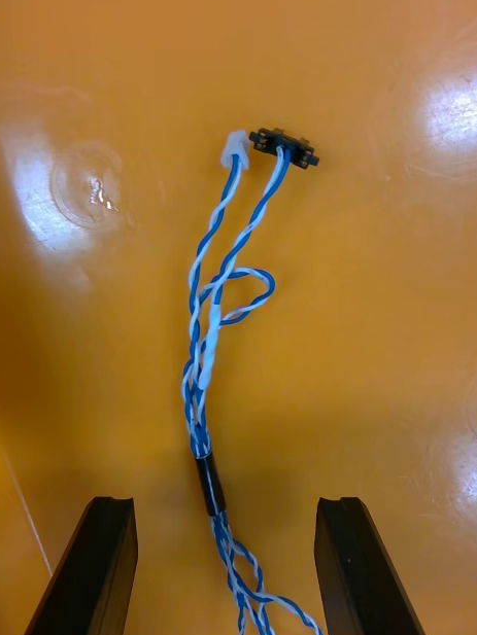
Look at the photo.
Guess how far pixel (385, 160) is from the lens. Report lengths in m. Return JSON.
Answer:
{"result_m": 0.098}
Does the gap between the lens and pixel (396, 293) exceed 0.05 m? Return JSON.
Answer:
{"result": true}
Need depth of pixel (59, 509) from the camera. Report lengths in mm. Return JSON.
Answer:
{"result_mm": 123}
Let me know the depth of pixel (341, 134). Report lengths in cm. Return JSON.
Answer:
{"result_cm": 9.6}
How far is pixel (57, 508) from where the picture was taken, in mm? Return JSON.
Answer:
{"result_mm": 123}
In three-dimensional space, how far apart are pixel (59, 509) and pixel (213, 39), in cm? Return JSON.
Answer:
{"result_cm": 13.6}
